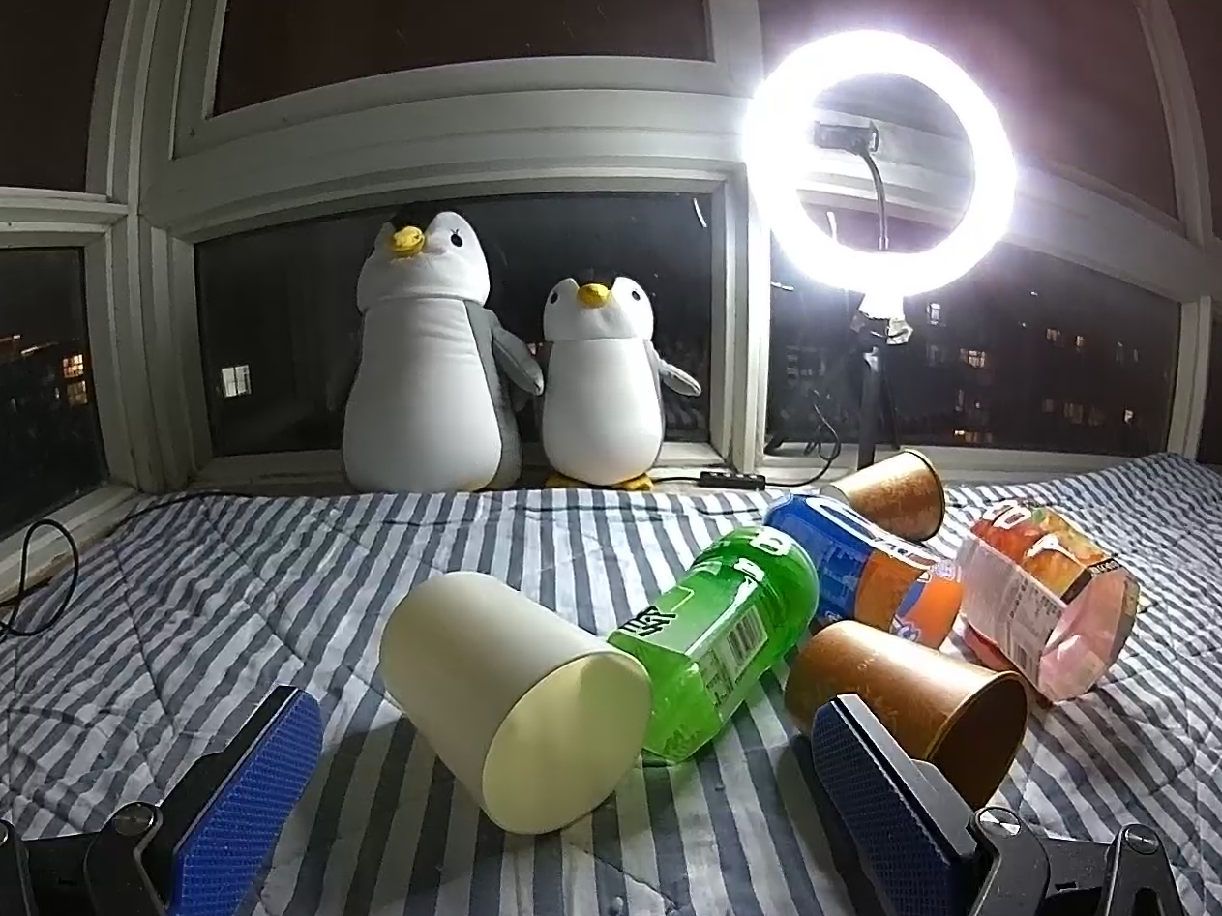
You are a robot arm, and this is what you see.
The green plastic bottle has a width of 5.4 cm.
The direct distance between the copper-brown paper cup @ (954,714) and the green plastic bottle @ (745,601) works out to 10.7 cm.
